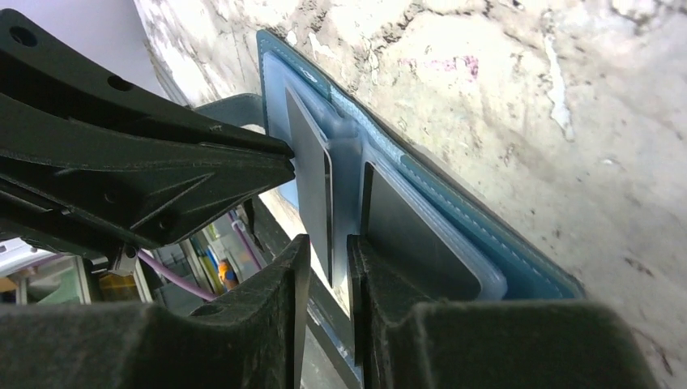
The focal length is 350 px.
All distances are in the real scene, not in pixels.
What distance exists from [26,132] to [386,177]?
0.124 meters

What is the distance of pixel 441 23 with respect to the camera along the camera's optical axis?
3.16 inches

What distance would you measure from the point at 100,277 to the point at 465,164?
2.931 meters

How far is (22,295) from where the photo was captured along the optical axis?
83.40 inches

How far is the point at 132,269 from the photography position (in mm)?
176

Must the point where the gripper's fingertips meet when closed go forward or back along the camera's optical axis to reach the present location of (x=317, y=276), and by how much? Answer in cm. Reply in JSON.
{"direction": "forward", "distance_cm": 11.1}

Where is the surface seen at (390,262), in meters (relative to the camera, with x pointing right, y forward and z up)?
(0.016, 0.130, -0.024)

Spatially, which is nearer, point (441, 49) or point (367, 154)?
point (441, 49)

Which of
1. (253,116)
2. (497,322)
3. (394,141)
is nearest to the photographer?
(497,322)

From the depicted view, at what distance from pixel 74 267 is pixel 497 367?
9.506ft

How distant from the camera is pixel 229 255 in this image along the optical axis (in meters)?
0.799

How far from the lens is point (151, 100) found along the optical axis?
0.155 meters

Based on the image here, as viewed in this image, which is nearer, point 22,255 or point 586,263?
point 586,263

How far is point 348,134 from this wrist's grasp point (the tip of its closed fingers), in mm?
48

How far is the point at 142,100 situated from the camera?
0.152m

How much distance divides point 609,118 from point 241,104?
0.604ft

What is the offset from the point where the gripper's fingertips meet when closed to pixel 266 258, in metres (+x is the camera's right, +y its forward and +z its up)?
(-0.083, 0.250, -0.051)

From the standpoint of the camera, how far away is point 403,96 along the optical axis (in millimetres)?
101

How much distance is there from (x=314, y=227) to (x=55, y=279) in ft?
9.120

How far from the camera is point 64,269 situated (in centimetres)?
224.5

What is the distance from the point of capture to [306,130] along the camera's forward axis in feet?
0.457

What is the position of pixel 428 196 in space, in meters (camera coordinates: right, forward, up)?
(0.024, 0.102, 0.000)

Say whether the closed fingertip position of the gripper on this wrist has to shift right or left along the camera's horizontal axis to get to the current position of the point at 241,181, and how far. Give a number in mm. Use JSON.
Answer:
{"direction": "left", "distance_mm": 43}

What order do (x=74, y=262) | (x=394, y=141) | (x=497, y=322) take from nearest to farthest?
(x=497, y=322)
(x=394, y=141)
(x=74, y=262)

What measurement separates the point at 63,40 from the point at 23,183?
516mm

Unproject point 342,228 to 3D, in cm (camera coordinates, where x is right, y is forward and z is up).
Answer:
(-0.2, 14.6, -1.3)

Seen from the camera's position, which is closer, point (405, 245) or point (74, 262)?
point (405, 245)
